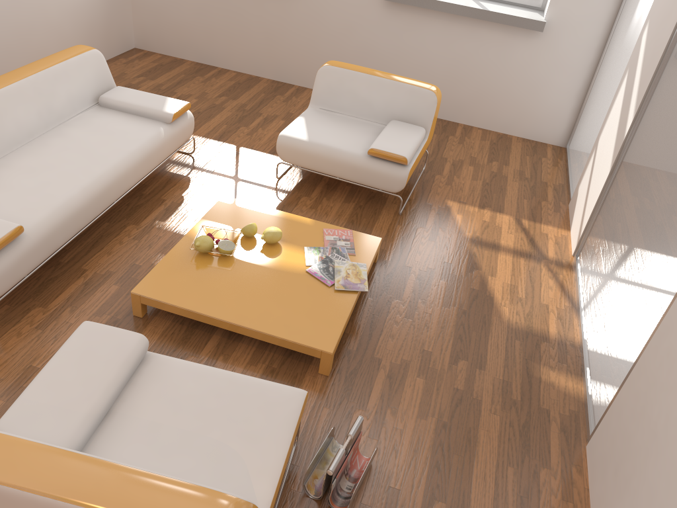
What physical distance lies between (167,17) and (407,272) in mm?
3831

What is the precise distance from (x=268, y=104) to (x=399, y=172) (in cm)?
193

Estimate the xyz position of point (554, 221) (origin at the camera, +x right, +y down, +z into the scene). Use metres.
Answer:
(1.52, -0.23, 4.12)

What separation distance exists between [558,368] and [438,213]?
144 centimetres

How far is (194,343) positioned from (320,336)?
60 centimetres

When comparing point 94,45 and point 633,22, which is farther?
point 94,45

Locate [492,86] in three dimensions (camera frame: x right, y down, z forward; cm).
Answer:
(134, -146, 512)

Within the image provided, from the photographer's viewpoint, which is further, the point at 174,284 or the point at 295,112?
the point at 295,112

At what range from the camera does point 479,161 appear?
4771mm

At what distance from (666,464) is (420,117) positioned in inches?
112

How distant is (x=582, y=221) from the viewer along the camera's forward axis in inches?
148

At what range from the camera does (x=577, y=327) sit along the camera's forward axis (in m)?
3.20

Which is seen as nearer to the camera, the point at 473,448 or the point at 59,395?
the point at 59,395

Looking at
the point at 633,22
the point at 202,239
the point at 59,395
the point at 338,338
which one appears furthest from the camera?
the point at 633,22

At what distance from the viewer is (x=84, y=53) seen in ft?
12.5

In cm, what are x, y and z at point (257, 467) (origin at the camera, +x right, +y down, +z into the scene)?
(-26, 68, 187)

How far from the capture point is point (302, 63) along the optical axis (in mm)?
5494

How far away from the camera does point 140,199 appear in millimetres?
3677

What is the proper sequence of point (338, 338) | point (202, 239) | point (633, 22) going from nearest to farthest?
point (338, 338) → point (202, 239) → point (633, 22)

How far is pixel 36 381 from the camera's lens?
1937 mm

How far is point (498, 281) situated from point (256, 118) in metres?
2.53

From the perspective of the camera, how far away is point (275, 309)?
2.78 meters

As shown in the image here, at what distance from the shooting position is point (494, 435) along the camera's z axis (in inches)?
99.8
